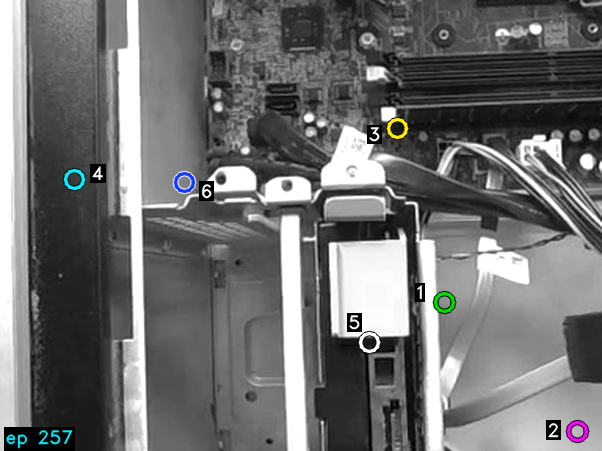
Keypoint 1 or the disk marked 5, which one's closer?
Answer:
The disk marked 5
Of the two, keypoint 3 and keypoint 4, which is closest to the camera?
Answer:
Keypoint 4
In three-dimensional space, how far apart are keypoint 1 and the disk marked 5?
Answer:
6 in
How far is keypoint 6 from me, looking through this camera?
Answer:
11 in
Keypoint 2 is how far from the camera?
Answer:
12 in
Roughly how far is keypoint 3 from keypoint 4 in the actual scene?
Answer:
7 in
